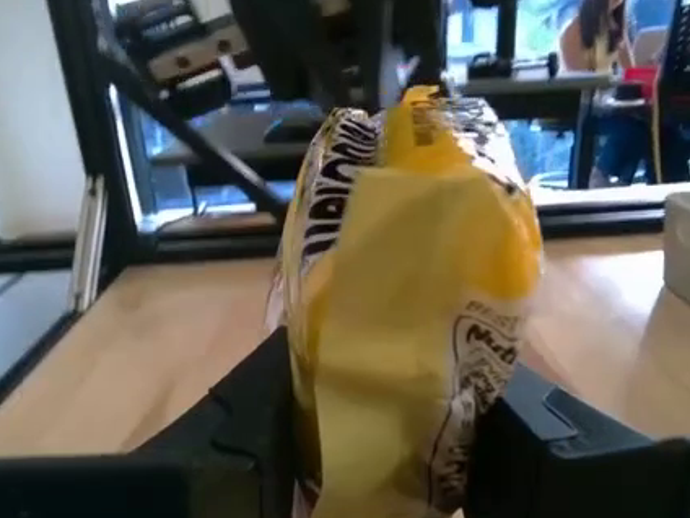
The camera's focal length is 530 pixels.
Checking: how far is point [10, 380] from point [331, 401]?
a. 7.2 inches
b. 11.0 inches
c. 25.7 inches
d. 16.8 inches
d
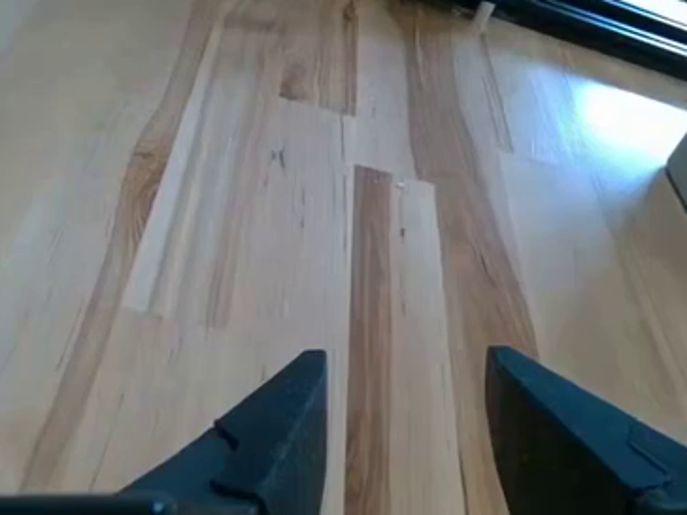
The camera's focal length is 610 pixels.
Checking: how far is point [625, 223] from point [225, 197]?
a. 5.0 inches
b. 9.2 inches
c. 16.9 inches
b
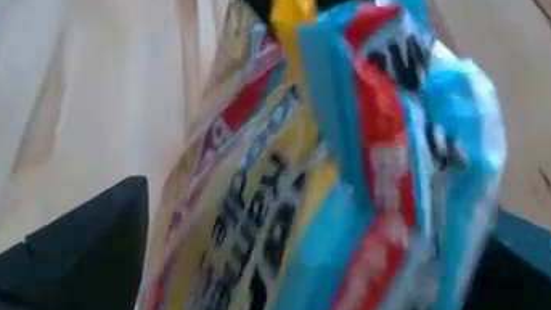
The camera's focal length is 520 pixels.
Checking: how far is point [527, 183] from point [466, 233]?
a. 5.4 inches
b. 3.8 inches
b
